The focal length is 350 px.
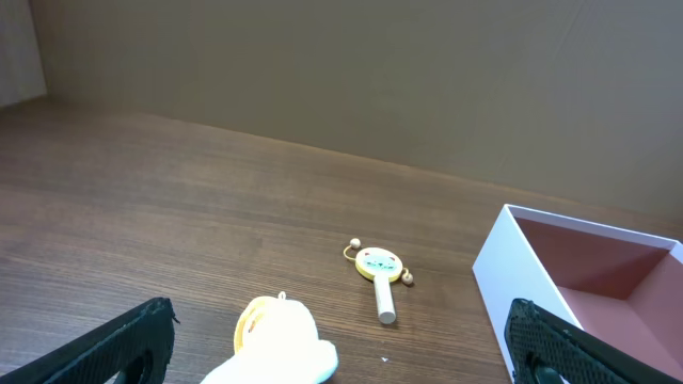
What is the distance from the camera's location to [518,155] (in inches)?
23.79

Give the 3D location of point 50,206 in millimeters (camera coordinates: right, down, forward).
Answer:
(-306, 14, 357)

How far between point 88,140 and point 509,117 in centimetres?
64.9

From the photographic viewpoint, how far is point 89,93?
1.973ft

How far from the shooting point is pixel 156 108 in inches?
23.93

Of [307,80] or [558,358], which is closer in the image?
[558,358]

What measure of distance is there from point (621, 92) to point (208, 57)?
2.165 feet

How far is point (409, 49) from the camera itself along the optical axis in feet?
1.746

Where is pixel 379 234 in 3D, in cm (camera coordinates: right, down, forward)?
(4.4, 5.1, 42.8)

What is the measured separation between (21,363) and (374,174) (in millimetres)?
454

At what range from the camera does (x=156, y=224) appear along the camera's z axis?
1.200 feet

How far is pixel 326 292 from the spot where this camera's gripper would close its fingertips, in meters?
0.242

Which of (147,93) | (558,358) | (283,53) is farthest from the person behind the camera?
(147,93)

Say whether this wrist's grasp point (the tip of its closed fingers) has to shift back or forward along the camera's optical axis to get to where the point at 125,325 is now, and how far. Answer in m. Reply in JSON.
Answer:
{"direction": "back", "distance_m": 0.020}

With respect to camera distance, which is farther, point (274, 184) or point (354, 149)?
point (354, 149)

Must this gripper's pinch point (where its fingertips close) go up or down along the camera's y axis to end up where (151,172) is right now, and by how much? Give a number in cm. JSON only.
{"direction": "up", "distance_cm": 6.1}

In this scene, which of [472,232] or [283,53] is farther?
[283,53]

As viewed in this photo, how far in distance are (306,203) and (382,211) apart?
10.4 cm

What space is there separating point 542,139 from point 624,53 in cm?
16.0

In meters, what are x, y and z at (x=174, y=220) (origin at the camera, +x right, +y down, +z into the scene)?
(-0.185, 0.030, 0.377)

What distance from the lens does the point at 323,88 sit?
57.1cm

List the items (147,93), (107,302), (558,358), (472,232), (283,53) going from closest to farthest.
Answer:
(558,358), (107,302), (472,232), (283,53), (147,93)

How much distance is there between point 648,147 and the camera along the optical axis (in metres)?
0.582

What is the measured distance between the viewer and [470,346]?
306 mm

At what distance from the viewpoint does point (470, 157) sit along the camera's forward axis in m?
0.613

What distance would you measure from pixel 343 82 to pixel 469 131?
229mm

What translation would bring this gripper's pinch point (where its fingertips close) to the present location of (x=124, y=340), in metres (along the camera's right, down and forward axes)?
(-0.046, -0.002, -0.021)
